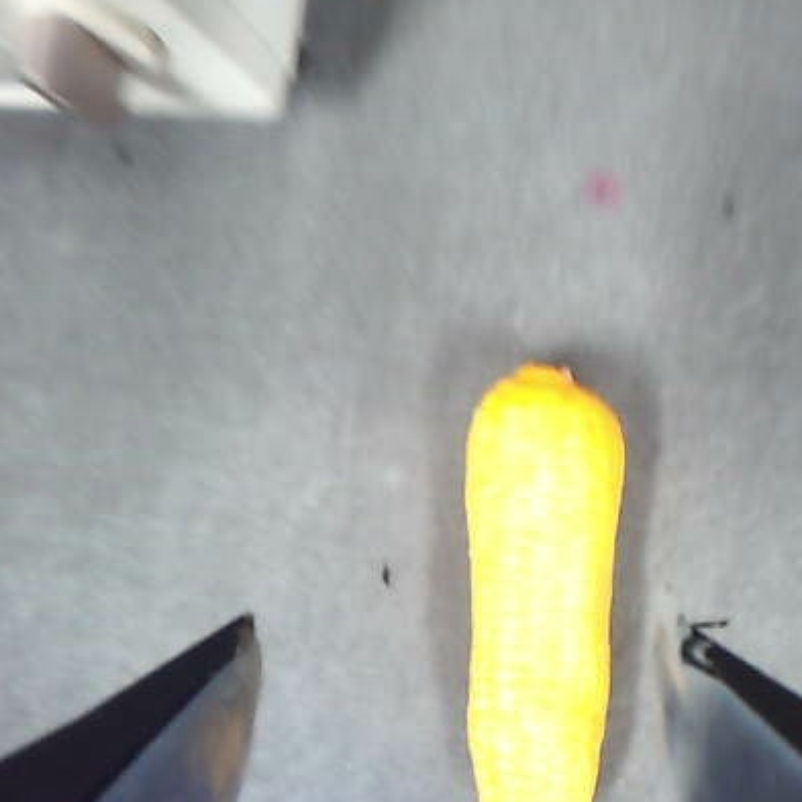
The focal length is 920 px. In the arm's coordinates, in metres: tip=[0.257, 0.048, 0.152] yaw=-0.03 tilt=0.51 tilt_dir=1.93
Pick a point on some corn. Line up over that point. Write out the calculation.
Corn: pixel (543, 611)
Going straight down, the gripper lands at: (546, 604)
Gap right in the image ~ -0.001 m
Gap up in the image ~ -0.001 m
Image right, in the arm's axes = (cos(yaw), sin(yaw)) = (cos(-0.03), sin(-0.03)) = (1.000, -0.030)
Image up, in the arm's axes = (-sin(yaw), cos(yaw)) = (0.030, 1.000)
Move = gap right * image right + gap up * image up = -0.001 * (1.000, -0.030) + (-0.001) * (0.030, 1.000) = (-0.001, -0.001) m
Target = tip + move = (0.257, 0.048) + (-0.001, -0.001) = (0.256, 0.047) m
Distance to move = sqrt((-0.001)**2 + (-0.001)**2) = 0.001 m
Lined up before moving (within 0.02 m)? 0.001 < 0.02, so yes
